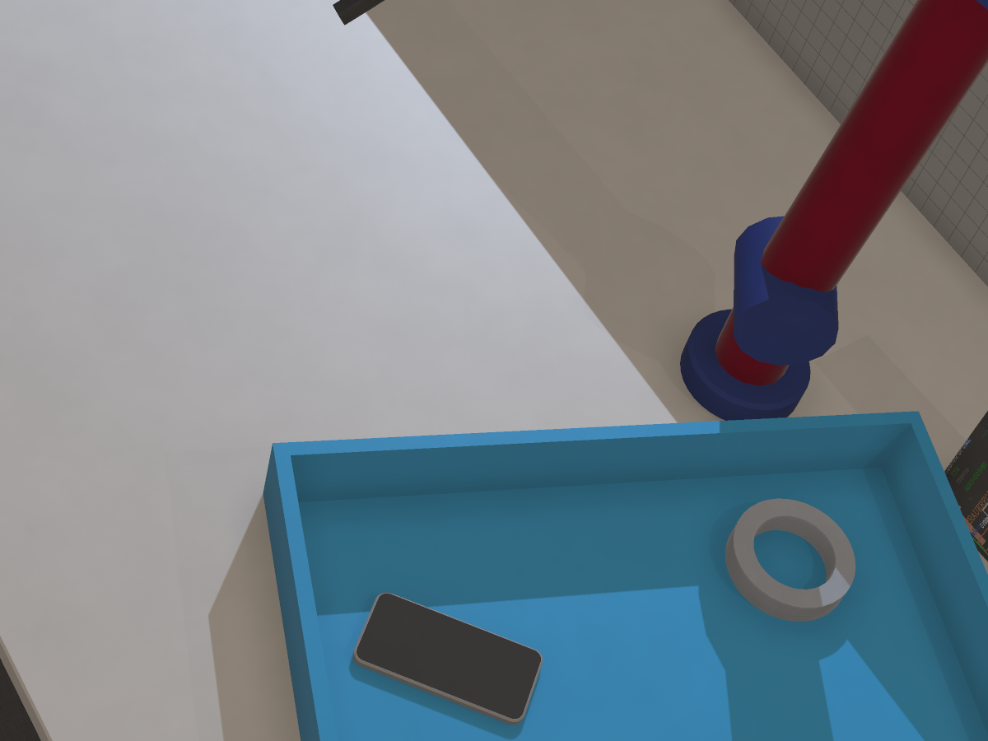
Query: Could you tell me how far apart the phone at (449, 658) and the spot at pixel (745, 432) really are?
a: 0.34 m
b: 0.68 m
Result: a
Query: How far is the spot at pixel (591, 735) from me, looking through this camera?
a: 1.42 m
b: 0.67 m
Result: a
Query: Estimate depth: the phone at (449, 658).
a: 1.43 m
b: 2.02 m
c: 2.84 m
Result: a
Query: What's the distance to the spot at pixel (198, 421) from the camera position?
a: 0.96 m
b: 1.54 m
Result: b
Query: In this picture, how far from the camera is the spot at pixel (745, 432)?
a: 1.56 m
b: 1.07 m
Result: a
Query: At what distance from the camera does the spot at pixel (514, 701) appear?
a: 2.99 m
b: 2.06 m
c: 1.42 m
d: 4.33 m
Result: c
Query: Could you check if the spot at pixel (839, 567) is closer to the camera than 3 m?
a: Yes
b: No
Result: a
